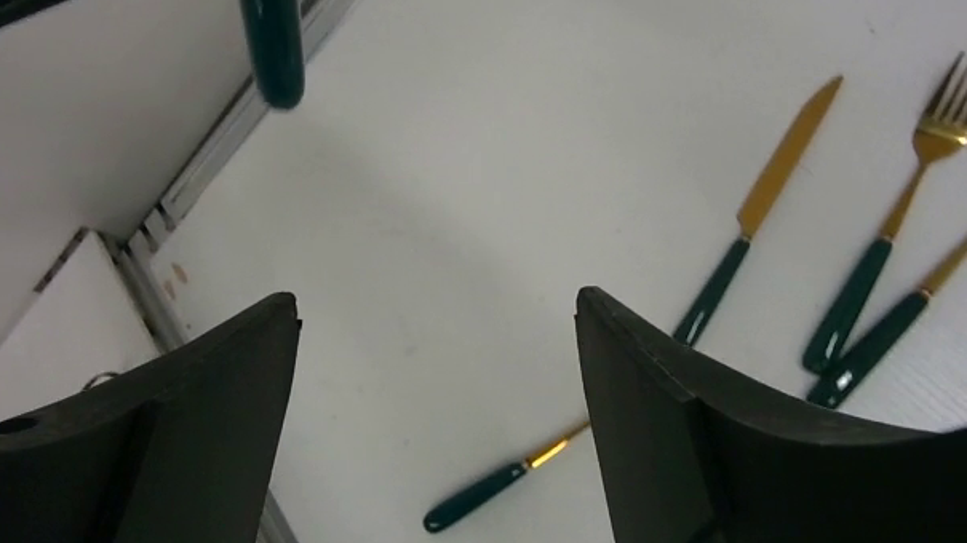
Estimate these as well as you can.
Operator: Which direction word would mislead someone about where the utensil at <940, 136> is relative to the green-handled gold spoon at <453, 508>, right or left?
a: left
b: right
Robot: a: left
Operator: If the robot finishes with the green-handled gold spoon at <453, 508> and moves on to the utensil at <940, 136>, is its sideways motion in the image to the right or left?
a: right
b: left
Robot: a: right
